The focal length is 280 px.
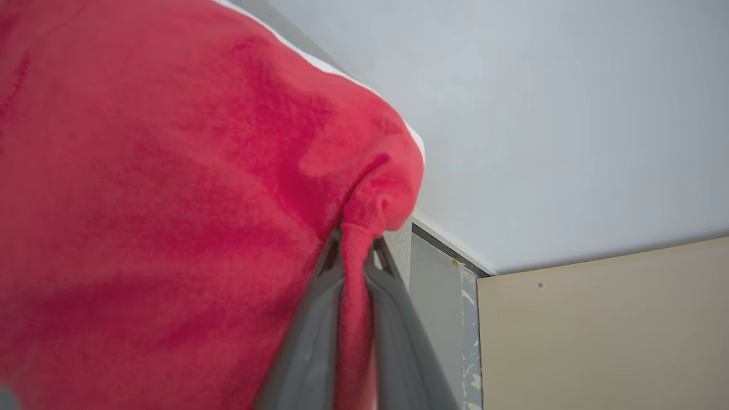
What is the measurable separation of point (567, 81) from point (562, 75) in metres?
0.014

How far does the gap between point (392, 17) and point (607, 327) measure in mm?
769

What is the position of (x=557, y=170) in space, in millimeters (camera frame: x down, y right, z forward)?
(-109, 378, 534)

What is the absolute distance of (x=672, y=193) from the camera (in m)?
0.500

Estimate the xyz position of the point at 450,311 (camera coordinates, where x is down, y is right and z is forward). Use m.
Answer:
(0.267, 0.267, 0.858)

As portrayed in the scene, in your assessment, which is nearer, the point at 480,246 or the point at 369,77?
the point at 369,77

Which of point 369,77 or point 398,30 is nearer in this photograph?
point 398,30

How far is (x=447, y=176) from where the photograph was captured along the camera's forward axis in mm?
595

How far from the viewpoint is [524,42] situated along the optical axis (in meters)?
0.366

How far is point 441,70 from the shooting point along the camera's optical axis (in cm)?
41.5

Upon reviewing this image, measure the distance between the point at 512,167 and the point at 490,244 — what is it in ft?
0.997

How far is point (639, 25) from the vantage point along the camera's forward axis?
0.322 m

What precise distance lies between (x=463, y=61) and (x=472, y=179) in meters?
0.253

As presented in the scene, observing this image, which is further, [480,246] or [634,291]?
[480,246]

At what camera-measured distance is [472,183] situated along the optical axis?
0.602 m

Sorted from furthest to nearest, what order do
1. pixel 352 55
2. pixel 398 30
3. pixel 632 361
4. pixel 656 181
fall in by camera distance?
1. pixel 632 361
2. pixel 656 181
3. pixel 352 55
4. pixel 398 30

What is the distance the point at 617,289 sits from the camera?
0.621 meters

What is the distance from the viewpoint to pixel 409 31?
1.235 ft

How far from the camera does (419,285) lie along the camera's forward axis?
2.529 ft

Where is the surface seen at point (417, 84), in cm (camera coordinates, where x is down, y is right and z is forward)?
(-22.6, 8.4, 43.8)

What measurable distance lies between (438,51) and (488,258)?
64.1cm

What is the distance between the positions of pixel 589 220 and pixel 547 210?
108 mm

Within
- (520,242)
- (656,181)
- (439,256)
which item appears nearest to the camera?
(656,181)
